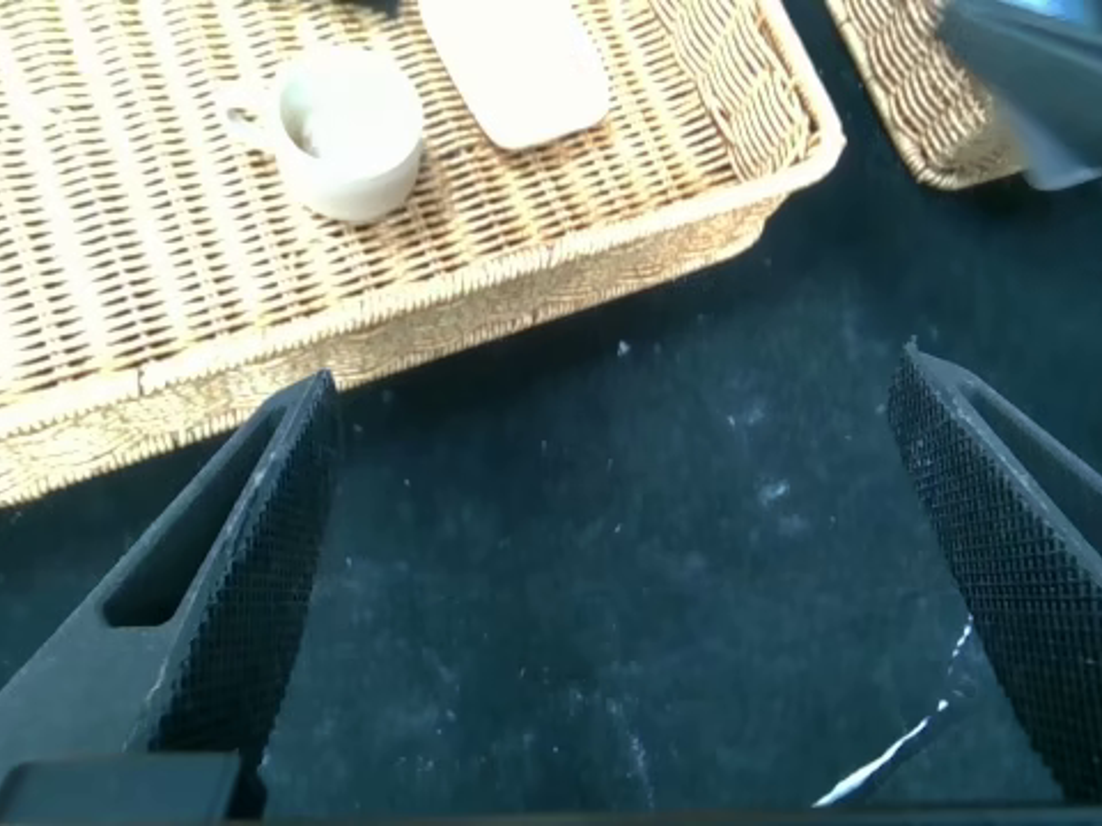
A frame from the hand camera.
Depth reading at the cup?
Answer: Approximately 11 inches.
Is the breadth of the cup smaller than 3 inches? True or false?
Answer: True.
